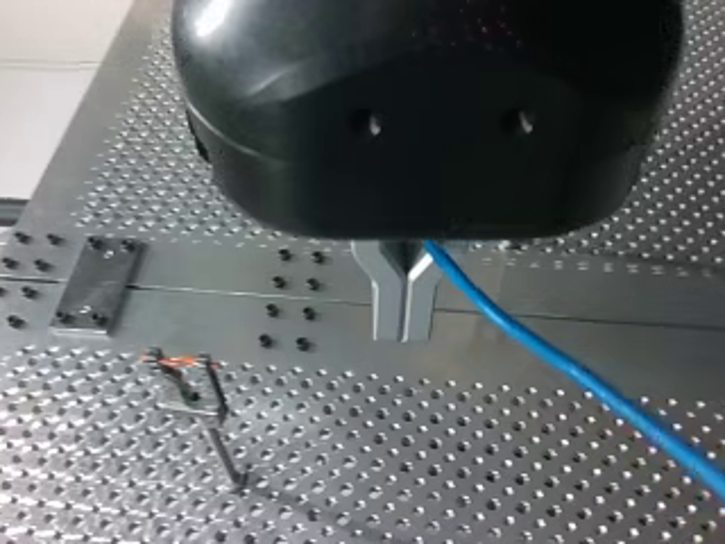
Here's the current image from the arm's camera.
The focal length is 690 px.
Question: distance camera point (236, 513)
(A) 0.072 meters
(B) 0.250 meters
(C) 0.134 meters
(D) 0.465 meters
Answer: D

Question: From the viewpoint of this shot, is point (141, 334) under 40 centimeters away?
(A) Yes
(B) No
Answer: B

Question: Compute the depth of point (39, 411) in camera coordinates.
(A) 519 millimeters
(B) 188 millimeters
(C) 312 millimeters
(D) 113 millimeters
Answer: A

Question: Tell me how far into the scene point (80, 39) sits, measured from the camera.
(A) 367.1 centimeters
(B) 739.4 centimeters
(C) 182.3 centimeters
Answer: C

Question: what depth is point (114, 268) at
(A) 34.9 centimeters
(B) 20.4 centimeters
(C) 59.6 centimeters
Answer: C

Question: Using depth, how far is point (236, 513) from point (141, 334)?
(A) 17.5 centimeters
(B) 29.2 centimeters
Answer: A

